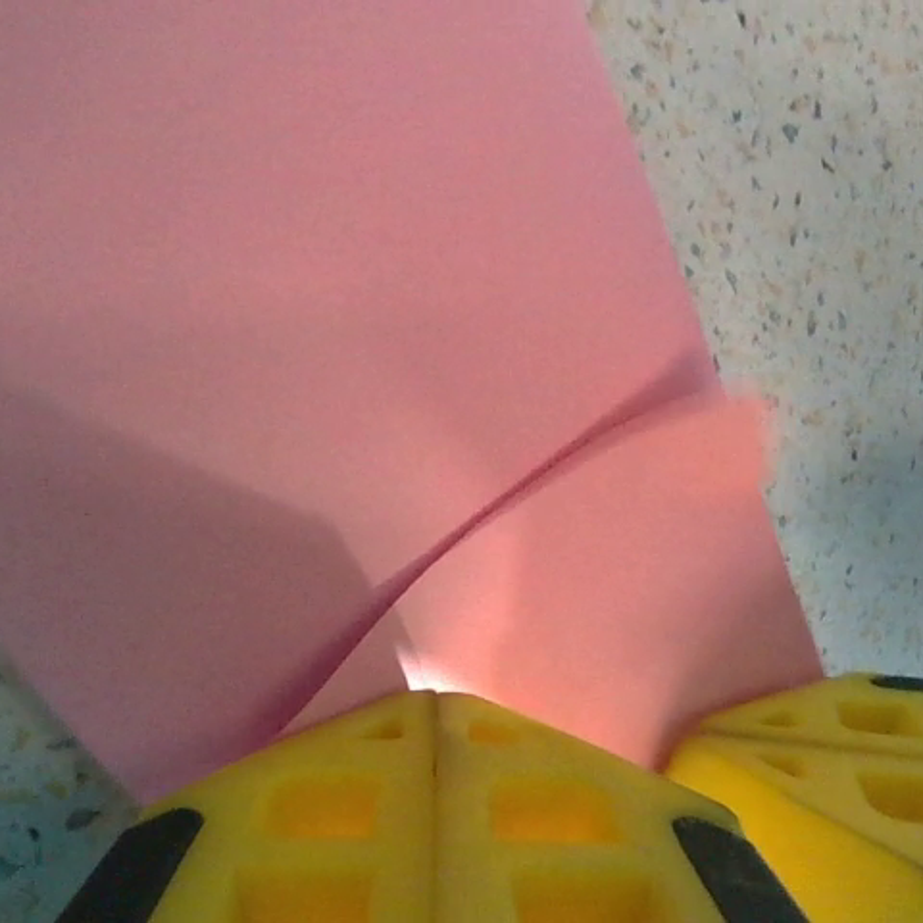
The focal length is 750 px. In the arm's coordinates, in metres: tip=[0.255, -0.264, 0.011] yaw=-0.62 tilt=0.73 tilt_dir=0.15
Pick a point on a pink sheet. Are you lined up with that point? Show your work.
Pink sheet: pixel (212, 299)
Going straight down, the gripper lands at: (428, 733)
Gap right in the picture ~ -0.027 m
Gap up in the picture ~ 0.052 m
Picture right, in the arm's axes = (cos(yaw), sin(yaw)) = (cos(-0.62), sin(-0.62)) = (0.814, -0.581)
Picture up, in the arm's axes = (-sin(yaw), cos(yaw)) = (0.581, 0.814)
Move = gap right * picture right + gap up * picture up = -0.027 * (0.814, -0.581) + 0.052 * (0.581, 0.814) = (0.008, 0.058) m
Goal = tip + move = (0.255, -0.264) + (0.008, 0.058) = (0.263, -0.206) m
Length of the move = sqrt(0.008**2 + 0.058**2) = 0.059 m
Lined up (within 0.02 m)? 0.059 >= 0.02, so no
